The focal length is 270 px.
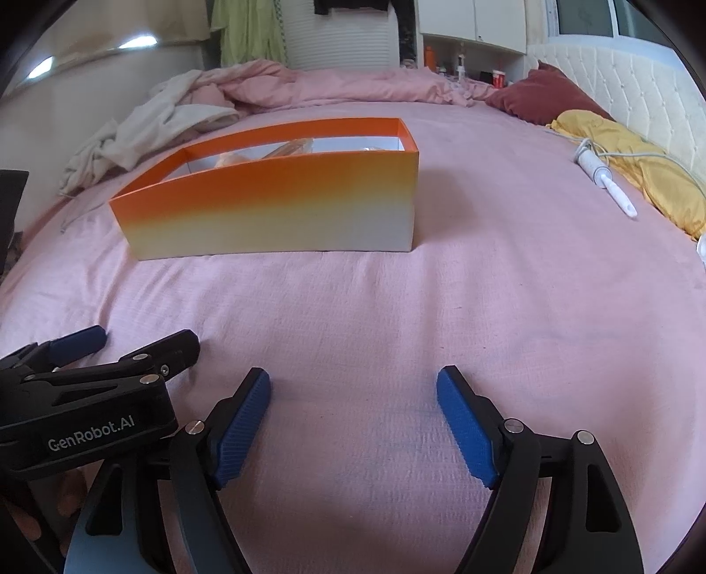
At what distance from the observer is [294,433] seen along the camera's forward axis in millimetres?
95

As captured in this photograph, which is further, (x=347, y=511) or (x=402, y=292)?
(x=402, y=292)

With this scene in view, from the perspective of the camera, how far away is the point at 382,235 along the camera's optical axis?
0.153m

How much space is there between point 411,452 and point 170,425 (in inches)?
3.33

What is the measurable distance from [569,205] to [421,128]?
12.31 inches

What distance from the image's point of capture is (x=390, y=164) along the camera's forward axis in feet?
0.399

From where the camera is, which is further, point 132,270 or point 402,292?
point 132,270

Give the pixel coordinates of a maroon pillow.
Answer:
(542, 95)

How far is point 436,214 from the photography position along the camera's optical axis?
0.192m

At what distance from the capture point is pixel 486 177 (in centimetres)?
24.4

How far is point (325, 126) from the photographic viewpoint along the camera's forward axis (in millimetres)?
211

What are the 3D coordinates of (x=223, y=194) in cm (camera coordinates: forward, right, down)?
(13.5, -7.4, -6.1)

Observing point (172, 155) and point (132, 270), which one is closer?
point (132, 270)

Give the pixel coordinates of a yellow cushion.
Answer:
(639, 163)

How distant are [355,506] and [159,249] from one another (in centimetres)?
21.3

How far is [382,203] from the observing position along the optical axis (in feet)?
0.452

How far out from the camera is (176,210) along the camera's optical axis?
143 mm

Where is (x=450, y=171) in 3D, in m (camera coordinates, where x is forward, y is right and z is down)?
(0.254, 0.105, -0.138)

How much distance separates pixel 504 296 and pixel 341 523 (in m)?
0.133
